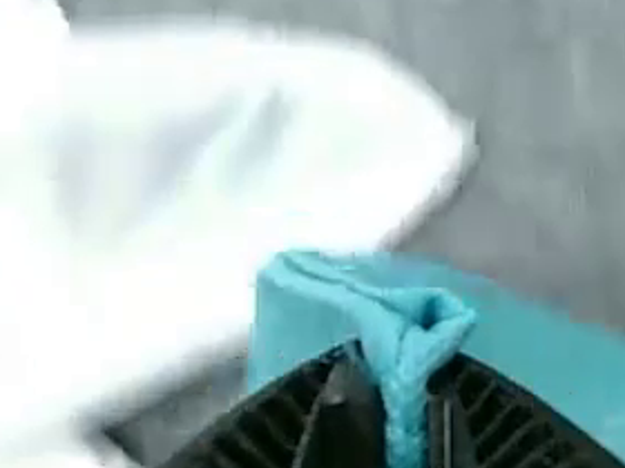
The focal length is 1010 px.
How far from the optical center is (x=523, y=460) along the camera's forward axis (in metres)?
0.10

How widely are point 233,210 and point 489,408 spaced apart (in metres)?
0.14

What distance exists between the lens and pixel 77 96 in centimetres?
25.2

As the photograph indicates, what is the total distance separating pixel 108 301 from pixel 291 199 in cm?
4.7

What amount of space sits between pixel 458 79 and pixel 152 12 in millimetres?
78

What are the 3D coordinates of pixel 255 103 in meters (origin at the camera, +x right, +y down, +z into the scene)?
(-0.014, -0.032, 0.248)

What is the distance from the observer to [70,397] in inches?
9.17

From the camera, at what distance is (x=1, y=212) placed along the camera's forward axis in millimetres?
245

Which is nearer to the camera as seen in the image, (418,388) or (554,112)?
(418,388)

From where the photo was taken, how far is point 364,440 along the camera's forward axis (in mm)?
116

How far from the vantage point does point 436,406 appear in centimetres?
11.6

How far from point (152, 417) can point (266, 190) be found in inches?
2.24

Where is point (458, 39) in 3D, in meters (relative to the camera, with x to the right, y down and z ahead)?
(0.036, -0.048, 0.248)

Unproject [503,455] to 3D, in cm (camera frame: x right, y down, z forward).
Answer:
(1.9, 2.3, 10.3)

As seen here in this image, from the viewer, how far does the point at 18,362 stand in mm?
236

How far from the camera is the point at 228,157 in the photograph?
0.804 ft

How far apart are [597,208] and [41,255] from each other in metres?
0.13

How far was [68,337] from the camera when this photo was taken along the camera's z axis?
0.24 m

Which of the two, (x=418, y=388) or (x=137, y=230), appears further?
(x=137, y=230)

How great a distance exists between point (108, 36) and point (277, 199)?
0.06 meters
